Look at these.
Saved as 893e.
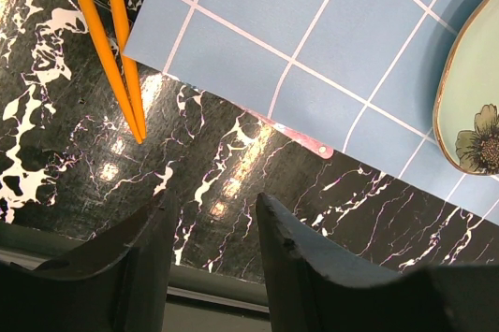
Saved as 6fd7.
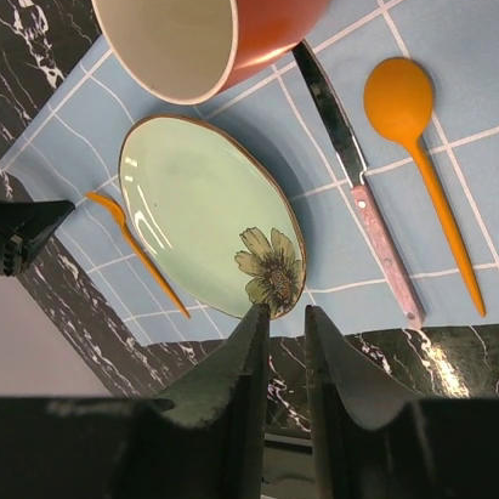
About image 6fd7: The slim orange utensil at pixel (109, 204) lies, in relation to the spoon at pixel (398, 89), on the left side of it in the image.
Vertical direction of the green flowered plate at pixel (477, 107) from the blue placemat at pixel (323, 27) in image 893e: down
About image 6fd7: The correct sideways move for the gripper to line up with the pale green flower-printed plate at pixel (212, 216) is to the left.
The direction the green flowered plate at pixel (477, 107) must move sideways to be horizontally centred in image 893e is left.
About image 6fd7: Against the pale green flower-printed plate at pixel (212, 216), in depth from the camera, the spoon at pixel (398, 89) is closer.
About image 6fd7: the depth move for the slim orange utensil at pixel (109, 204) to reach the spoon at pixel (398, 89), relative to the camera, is closer
